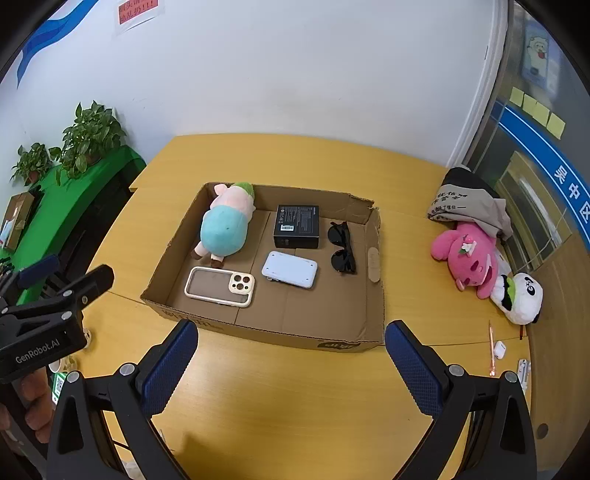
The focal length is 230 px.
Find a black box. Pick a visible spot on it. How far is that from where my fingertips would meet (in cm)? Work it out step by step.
Where the fingertips would meet: pixel (293, 316), depth ~ 12.9 cm
Black box: pixel (298, 222), depth ~ 52.0 cm
Forward = object depth - fingertip depth = 52.0 - 12.9 = 39.1 cm
Right of the fingertips ~ 1.3 cm
Down from the fingertips ~ -10.8 cm
Straight-line distance = sqrt(forward**2 + right**2 + down**2) = sqrt(39.1**2 + 1.3**2 + (-10.8)**2) = 40.6 cm
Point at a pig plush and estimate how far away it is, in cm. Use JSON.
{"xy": [224, 227], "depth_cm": 44.2}
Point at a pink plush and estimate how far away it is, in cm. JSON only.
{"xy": [468, 249], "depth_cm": 42.6}
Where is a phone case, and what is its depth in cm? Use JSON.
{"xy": [226, 287], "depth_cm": 47.1}
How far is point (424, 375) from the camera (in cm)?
7.0
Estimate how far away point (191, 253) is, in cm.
47.1
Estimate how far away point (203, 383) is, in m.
0.36
